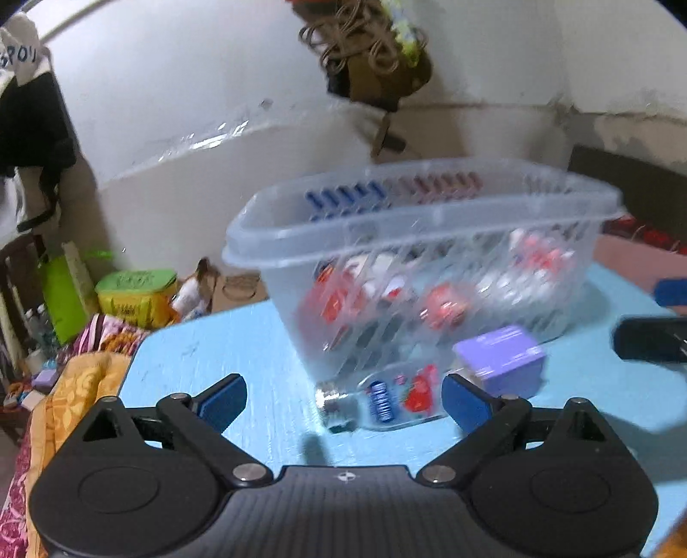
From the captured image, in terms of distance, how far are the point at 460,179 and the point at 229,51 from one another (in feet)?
2.810

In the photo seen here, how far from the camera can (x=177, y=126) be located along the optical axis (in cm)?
76.0

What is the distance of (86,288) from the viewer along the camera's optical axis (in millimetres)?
783

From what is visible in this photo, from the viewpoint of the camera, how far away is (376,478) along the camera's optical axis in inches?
2.33

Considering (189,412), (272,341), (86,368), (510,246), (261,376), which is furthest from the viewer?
(86,368)

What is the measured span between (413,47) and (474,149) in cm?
50.0

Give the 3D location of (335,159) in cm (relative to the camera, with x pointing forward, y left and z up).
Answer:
(89.9, 2.1, 43.8)

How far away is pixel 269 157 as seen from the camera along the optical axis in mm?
861

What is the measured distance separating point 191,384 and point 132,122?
941 millimetres

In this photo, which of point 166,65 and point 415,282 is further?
point 166,65

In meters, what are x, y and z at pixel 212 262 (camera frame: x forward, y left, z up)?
(0.975, 0.423, 0.135)

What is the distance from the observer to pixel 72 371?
598mm

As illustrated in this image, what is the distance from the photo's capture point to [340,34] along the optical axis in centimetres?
55.7

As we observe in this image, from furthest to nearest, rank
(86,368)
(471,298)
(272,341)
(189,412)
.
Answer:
1. (86,368)
2. (272,341)
3. (471,298)
4. (189,412)

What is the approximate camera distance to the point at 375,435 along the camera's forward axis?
191 mm

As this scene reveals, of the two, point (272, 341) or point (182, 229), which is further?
point (182, 229)

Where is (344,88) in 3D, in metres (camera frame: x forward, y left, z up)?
(0.638, -0.004, 0.515)

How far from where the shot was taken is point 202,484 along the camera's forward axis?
52 millimetres

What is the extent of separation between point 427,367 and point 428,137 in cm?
94.2

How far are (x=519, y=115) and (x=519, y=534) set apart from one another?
1279mm

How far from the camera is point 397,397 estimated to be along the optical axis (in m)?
0.182

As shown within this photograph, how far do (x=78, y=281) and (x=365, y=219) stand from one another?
1.015m
